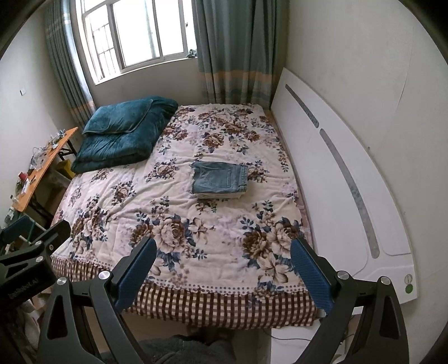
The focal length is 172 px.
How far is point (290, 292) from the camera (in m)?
0.702
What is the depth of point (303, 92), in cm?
95.7
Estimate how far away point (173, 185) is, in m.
1.109
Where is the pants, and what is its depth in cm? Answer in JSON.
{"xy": [220, 177], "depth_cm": 107.1}
